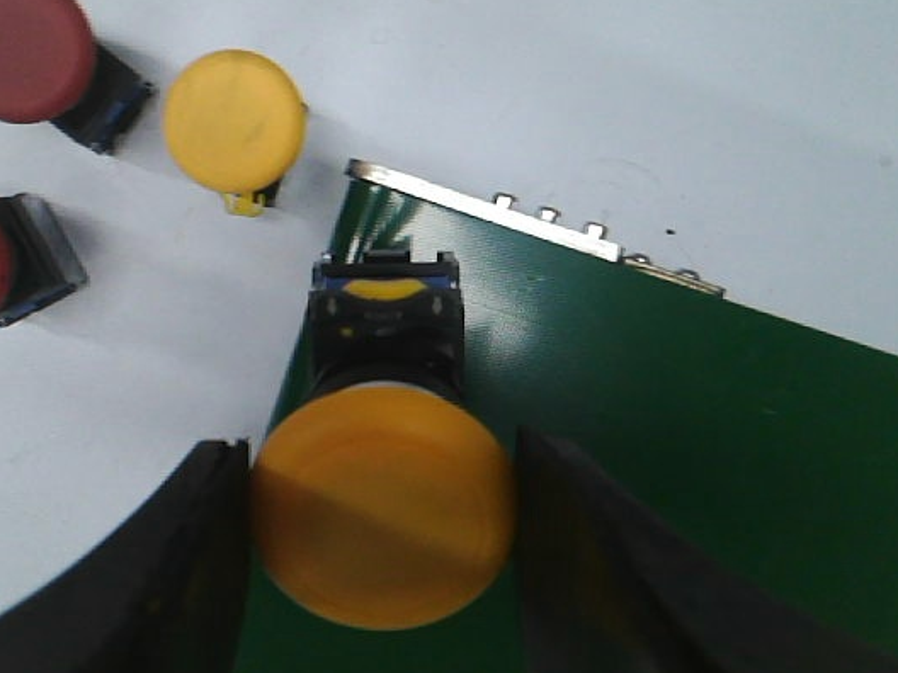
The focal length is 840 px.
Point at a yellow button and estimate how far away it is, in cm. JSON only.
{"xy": [383, 486], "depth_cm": 11.3}
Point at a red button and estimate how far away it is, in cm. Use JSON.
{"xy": [21, 41], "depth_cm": 22.3}
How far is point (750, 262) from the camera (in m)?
0.31
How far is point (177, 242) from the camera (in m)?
0.30
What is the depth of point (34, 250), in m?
0.27
